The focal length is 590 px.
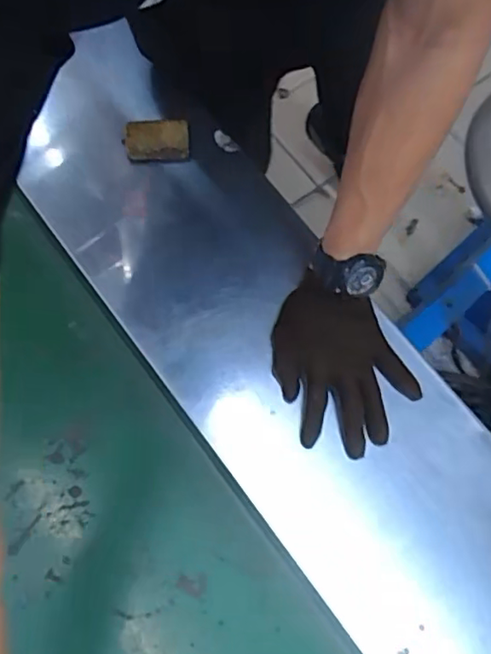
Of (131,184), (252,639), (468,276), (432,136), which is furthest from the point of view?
(468,276)

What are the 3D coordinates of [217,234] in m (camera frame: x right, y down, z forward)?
(-0.031, -0.103, 0.652)

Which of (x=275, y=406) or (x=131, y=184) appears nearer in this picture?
(x=275, y=406)

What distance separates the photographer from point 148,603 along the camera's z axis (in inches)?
21.25

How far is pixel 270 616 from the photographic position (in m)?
0.535

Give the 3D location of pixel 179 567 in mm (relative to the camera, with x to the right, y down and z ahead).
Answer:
(-63, 228, 553)

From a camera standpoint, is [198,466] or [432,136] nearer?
[432,136]

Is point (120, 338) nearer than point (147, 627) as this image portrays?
No

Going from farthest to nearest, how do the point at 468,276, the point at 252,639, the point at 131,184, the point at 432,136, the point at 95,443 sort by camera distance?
the point at 468,276
the point at 131,184
the point at 95,443
the point at 252,639
the point at 432,136

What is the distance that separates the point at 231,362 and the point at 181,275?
0.360ft

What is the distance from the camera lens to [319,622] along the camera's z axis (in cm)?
53.0

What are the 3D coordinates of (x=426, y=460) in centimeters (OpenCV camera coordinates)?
(17.5, 12.9, 56.8)

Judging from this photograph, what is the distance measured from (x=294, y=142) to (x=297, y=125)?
0.048 m

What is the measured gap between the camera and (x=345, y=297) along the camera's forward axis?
56.4 centimetres

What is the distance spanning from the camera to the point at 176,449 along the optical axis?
0.597 meters

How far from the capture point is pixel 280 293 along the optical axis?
2.012ft

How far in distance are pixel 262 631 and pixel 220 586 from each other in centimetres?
5.5

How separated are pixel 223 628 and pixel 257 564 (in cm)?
6.3

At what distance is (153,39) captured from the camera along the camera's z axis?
2.205ft

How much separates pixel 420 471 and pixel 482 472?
0.200 ft

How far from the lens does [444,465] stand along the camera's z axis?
56.9 centimetres

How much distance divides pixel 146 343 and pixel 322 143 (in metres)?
0.919

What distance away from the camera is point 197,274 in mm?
625
